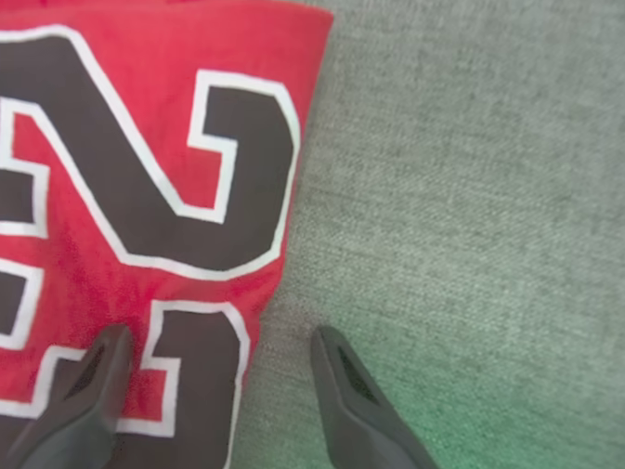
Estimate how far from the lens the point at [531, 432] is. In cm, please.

10.0cm

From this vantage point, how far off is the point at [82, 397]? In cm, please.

7.1cm

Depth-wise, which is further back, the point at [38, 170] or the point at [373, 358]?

the point at [373, 358]

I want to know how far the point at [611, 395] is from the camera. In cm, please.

10.2cm

